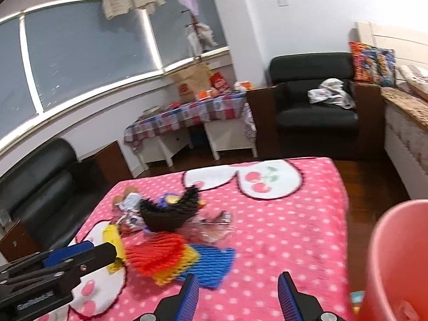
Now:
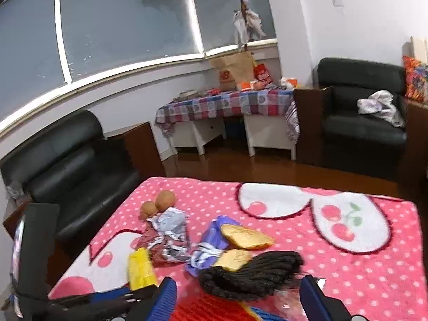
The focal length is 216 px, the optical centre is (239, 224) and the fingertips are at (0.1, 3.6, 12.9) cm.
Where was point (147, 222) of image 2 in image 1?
[116, 207]
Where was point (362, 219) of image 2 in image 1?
[278, 176]
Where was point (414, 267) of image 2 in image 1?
[321, 199]
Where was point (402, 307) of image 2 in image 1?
[308, 228]
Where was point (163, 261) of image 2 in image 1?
[128, 230]
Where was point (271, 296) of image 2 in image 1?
[195, 231]
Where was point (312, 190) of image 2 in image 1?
[238, 164]
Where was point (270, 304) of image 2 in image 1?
[196, 238]
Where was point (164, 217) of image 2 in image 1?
[127, 200]
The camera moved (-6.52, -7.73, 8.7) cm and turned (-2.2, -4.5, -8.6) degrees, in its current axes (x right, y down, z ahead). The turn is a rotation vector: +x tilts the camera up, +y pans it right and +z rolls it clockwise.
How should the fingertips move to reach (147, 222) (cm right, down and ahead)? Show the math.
Same point in image 1: (116, 207)
Lens distortion: too large to triangulate
Depth: about 28.7 cm
Right of the camera: about -13.2 cm
Down from the camera: about -0.3 cm
Offset = (right, down, depth) - fingertips = (-13.2, -0.3, 28.7) - (0.1, 3.6, 12.9) = (-13.3, -3.9, 15.8) cm
Between the fingers? no
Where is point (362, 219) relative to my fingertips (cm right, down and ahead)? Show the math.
Same point in image 1: (278, 176)
Lens distortion: too large to triangulate
Depth: about 27.0 cm
Right of the camera: about 17.3 cm
Down from the camera: about -0.7 cm
Offset = (right, down, depth) - fingertips = (17.3, -0.7, 27.0) - (0.1, 3.6, 12.9) = (17.2, -4.3, 14.1) cm
Between the fingers? no
